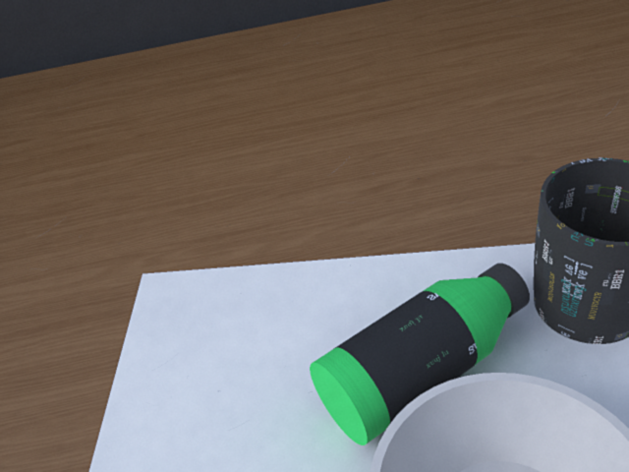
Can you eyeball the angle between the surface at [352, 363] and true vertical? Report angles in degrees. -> 89
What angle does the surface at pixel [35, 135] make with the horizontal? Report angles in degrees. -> 0
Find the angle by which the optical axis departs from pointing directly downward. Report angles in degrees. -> 48
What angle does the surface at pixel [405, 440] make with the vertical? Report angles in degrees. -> 28
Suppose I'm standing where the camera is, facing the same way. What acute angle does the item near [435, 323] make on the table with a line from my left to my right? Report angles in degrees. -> 35
